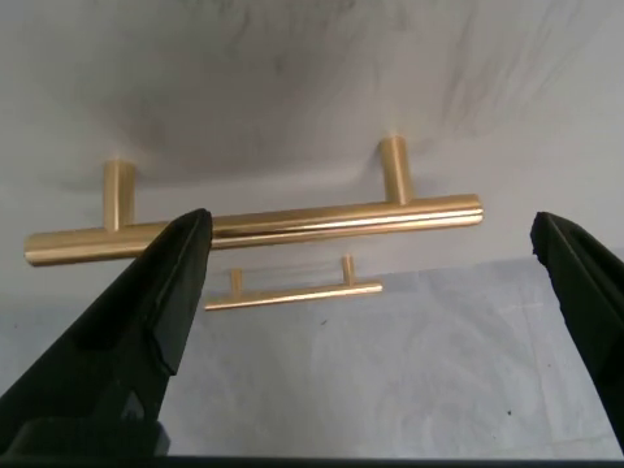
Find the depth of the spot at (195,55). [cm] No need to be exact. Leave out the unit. 13
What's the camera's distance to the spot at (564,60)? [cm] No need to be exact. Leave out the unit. 15
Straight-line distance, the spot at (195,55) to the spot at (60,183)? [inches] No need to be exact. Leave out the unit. 4
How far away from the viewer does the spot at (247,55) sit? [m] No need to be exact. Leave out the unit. 0.13
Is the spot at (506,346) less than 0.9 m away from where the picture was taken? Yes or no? yes
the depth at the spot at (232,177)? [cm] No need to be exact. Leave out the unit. 21
